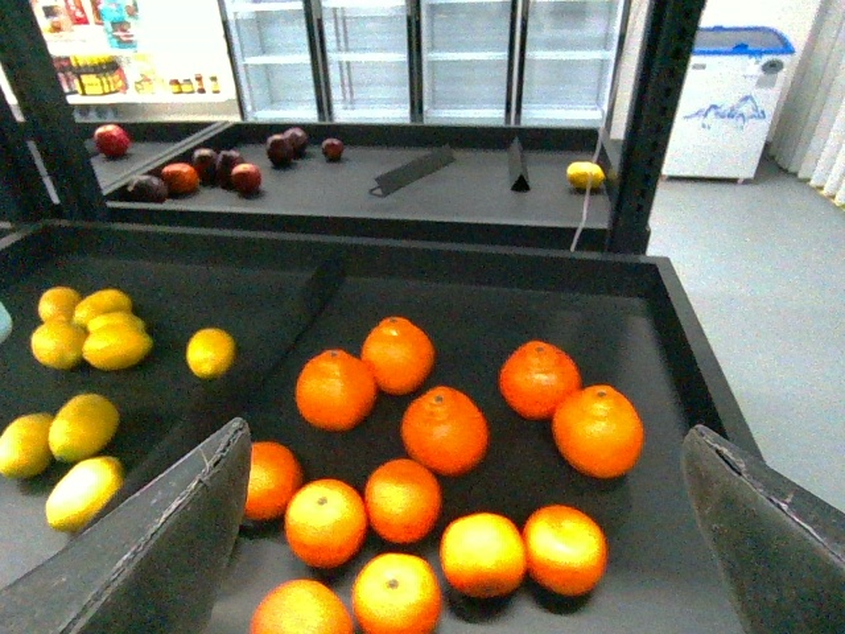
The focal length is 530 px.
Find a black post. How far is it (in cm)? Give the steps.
Pixel: (655, 118)
Endpoints: (630, 119), (670, 129)
Size in the image = √((670 - 630)² + (129 - 119)²) = 41 px
True size ≈ 6.4 cm
Distance from the camera = focal length · true size / size in the image = 530 · 6.4 / 41 = 82.7 cm
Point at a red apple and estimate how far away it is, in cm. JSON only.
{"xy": [244, 175], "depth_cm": 128.3}
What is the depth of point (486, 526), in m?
0.459
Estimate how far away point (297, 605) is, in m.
0.401
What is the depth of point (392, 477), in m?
0.509
